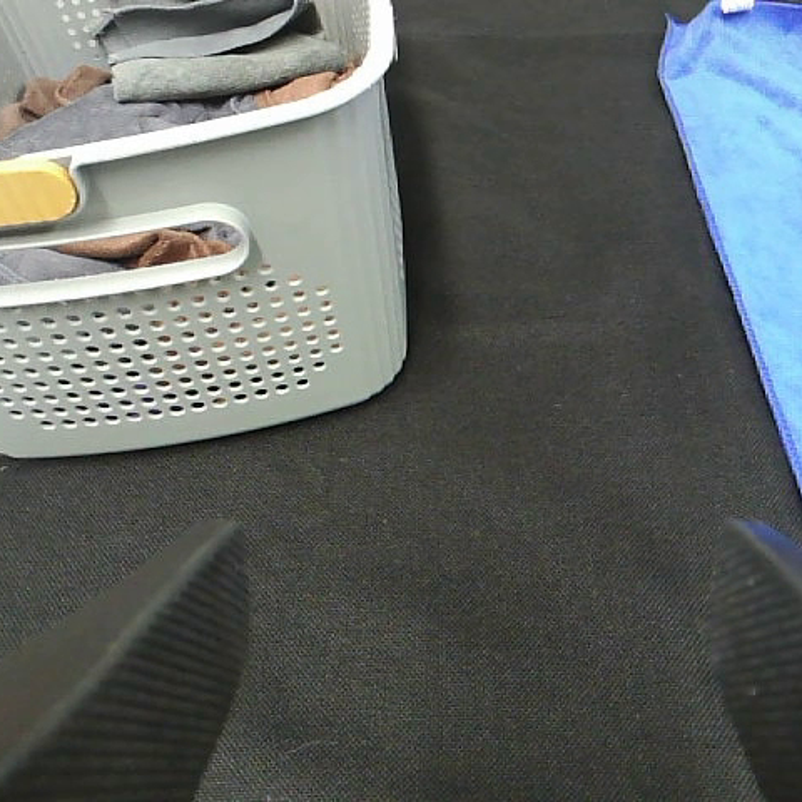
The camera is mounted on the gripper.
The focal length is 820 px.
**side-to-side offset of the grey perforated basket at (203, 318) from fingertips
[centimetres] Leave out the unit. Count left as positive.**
11.8

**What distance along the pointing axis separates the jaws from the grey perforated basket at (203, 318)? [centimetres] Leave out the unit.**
24.7

